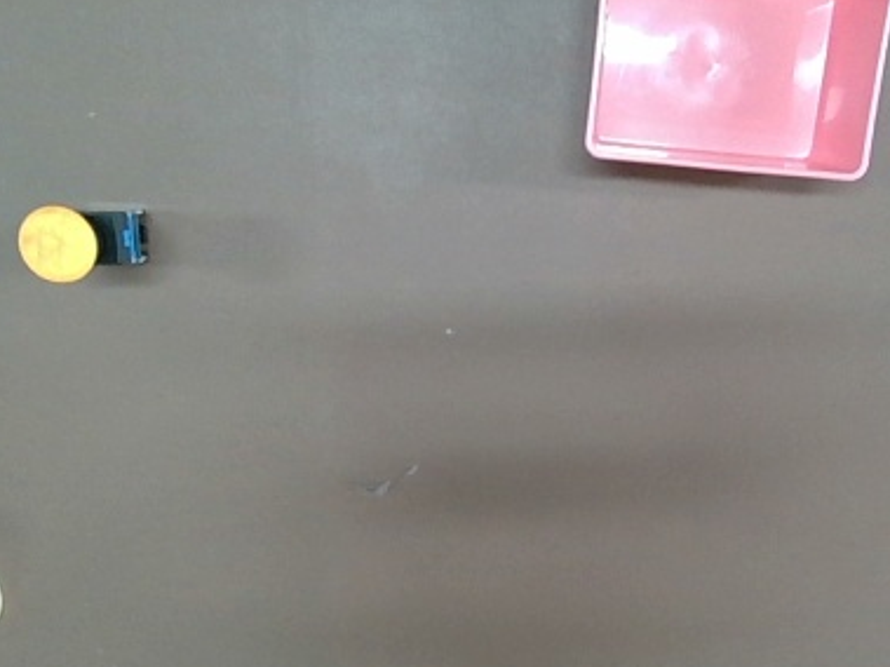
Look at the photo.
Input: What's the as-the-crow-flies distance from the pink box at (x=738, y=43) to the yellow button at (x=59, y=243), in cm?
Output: 38.0 cm.
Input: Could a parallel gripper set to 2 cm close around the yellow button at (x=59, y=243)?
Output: No.
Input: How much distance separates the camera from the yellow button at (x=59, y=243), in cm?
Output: 46.3 cm.
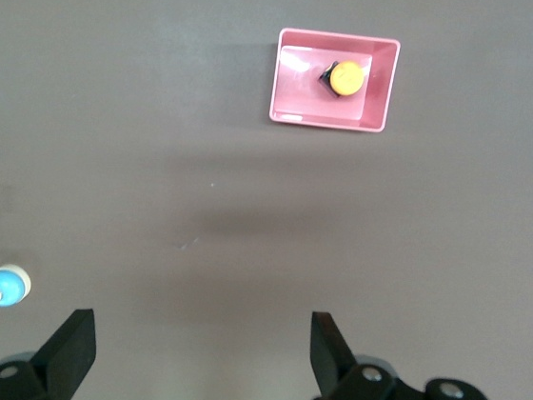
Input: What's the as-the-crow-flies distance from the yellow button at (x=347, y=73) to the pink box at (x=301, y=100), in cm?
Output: 9.6 cm.
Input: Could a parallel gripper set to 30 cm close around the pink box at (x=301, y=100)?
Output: Yes.
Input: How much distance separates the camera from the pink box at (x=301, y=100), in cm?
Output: 51.8 cm.
